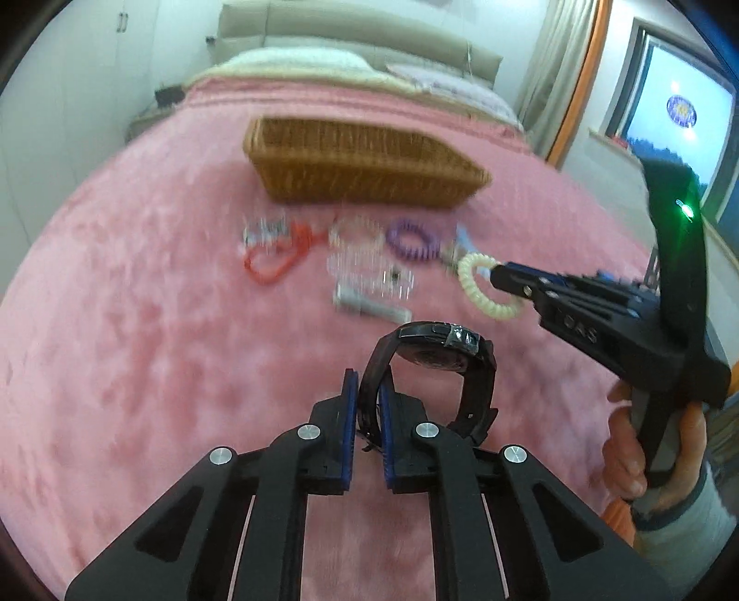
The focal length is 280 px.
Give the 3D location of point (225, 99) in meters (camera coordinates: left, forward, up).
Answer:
(0.495, 0.690, 0.709)

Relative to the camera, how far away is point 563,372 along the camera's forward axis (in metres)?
0.195

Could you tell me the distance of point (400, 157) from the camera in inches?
15.89

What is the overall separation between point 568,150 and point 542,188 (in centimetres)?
160.3

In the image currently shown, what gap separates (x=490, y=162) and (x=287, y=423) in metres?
0.759

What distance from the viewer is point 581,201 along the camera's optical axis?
2.359 feet

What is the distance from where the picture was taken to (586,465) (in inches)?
5.45

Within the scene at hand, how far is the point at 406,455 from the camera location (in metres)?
0.068

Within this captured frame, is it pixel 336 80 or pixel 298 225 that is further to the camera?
pixel 336 80

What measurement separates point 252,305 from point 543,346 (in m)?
0.231

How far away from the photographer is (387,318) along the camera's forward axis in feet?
0.637

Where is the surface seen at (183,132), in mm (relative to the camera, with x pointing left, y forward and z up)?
(391, 420, 366)

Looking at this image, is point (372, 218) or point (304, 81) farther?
point (304, 81)

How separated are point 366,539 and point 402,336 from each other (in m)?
0.098

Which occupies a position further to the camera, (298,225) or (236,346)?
(298,225)

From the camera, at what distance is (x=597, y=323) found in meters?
0.097

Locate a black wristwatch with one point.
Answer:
(434,365)

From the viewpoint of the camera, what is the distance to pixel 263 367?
0.492 ft
